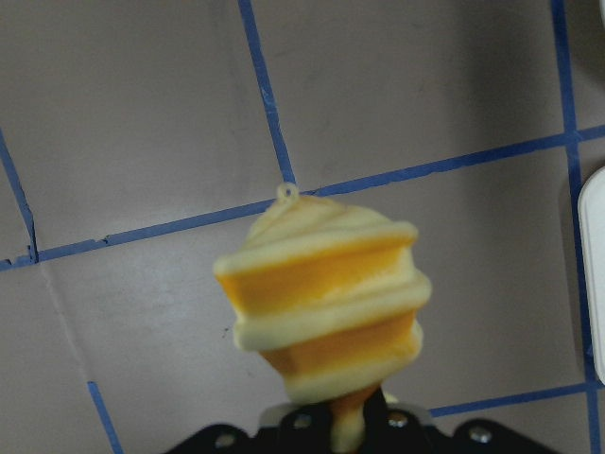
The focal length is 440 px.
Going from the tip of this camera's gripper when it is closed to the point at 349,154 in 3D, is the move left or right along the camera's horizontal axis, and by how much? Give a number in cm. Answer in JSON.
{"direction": "right", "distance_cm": 2.4}

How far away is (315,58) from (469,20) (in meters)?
0.12

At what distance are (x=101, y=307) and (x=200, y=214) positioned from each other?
0.14m

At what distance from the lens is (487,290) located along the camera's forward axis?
1.310ft

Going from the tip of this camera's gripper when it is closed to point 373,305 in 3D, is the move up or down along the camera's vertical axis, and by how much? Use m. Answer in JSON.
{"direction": "up", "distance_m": 0.039}

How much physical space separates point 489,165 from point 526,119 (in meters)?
0.05

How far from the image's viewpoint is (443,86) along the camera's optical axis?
1.173ft

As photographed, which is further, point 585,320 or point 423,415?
point 585,320

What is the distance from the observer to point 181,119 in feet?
1.23

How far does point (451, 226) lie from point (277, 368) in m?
0.30

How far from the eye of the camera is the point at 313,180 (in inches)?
15.03

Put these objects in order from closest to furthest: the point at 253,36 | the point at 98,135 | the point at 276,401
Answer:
the point at 253,36 → the point at 98,135 → the point at 276,401

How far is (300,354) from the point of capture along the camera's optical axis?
4.68 inches

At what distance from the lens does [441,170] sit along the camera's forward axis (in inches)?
14.73

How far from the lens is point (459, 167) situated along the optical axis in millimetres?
373

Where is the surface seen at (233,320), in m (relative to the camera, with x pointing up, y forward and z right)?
(-0.092, 0.419, -0.071)

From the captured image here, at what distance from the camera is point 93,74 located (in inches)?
14.50

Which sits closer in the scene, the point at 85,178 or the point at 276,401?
the point at 85,178

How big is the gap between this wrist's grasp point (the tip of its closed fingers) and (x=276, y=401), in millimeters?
307

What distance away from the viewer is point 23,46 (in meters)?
0.36

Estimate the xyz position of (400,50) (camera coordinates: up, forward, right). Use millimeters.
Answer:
(140, 352, 74)

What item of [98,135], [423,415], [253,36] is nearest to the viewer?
[423,415]

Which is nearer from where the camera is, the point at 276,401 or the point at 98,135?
the point at 98,135

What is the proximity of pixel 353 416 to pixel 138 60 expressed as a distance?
34.4 cm

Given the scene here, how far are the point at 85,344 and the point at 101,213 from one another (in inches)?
5.44

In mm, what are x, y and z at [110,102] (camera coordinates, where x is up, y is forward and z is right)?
(104, 373, -169)

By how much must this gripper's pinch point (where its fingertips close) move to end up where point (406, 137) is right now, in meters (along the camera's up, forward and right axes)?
(0.133, 0.209, 0.073)
